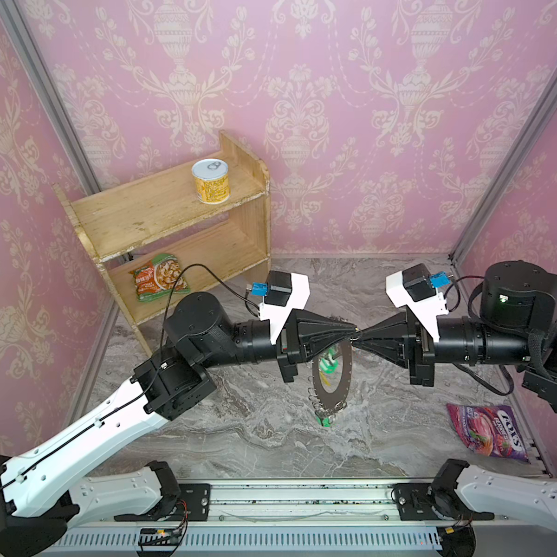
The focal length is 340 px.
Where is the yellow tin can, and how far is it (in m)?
(211, 177), 0.701 m
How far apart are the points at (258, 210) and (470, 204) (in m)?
0.719
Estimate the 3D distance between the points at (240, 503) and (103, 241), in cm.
62.7
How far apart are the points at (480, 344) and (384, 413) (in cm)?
53.7
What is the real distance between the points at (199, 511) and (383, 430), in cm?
46.1
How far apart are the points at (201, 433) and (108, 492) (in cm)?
31.9
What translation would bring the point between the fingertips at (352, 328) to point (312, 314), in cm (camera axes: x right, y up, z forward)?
-5.4, 1.9, -0.6
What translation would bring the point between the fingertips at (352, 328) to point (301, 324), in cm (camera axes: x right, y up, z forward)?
-6.9, 0.8, -2.0
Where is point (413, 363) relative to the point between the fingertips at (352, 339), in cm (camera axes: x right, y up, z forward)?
7.0, -2.5, -3.7
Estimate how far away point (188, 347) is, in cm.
39.5
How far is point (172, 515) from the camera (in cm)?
72.7
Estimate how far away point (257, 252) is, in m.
0.948
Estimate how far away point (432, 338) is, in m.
0.407
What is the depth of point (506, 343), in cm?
39.3
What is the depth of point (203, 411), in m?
0.884
